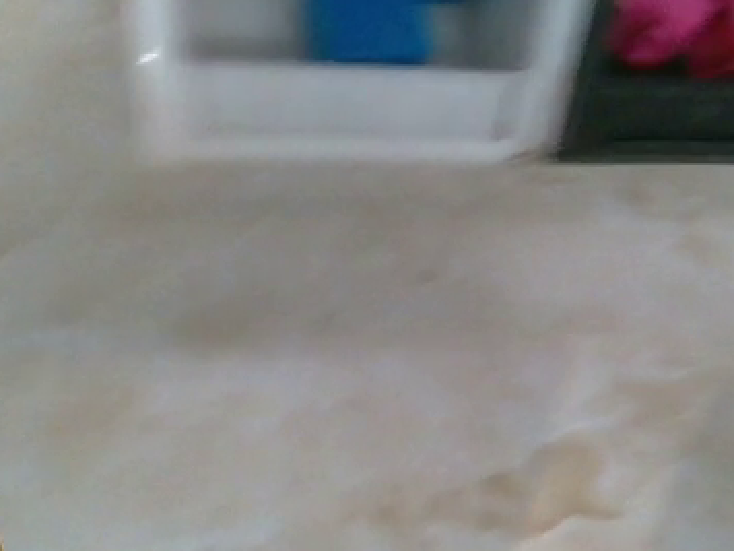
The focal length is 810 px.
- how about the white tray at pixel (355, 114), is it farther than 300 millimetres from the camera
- No.
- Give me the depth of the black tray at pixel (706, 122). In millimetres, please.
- Around 256 millimetres.
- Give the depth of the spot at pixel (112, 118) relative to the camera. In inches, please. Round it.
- Around 10 inches.
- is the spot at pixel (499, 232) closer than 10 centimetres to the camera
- No.
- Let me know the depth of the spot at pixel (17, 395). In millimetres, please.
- Around 231 millimetres.
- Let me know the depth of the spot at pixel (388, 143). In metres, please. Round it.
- Around 0.24 metres.
